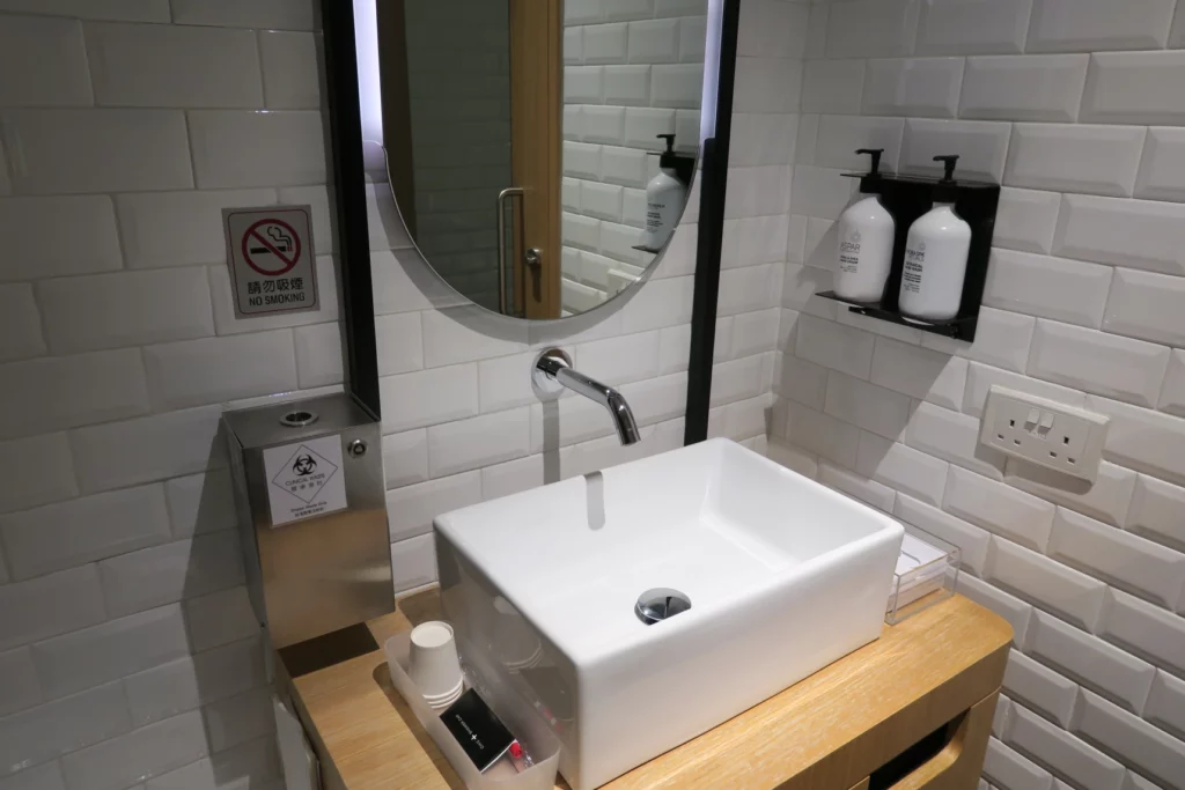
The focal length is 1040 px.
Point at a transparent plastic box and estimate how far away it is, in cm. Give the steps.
Pixel: (921, 575)
Edges: (895, 625), (940, 538)
Size in the image = √((940 - 895)² + (625 - 538)²) = 98 px
True size ≈ 11.7 cm
Depth = focal length · true size / size in the image = 1040 · 11.7 / 98 = 124.2 cm
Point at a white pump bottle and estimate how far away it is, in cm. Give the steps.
Pixel: (936, 256)
Edges: (926, 319), (951, 155)
Size in the image = √((951 - 926)² + (319 - 155)²) = 166 px
True size ≈ 18.9 cm
Depth = focal length · true size / size in the image = 1040 · 18.9 / 166 = 118.4 cm
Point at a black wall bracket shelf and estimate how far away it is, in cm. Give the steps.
Pixel: (978, 256)
Edges: (919, 327), (947, 185)
Size in the image = √((947 - 919)² + (327 - 185)²) = 145 px
True size ≈ 16.8 cm
Depth = focal length · true size / size in the image = 1040 · 16.8 / 145 = 120.5 cm
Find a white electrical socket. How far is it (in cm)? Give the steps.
Pixel: (1044, 433)
Edges: (984, 411), (1102, 452)
Size in the image = √((1102 - 984)² + (452 - 411)²) = 125 px
True size ≈ 14.0 cm
Depth = focal length · true size / size in the image = 1040 · 14.0 / 125 = 116.5 cm
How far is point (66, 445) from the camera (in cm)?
100.2
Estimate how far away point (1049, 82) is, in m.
1.096
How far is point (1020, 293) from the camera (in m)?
1.162
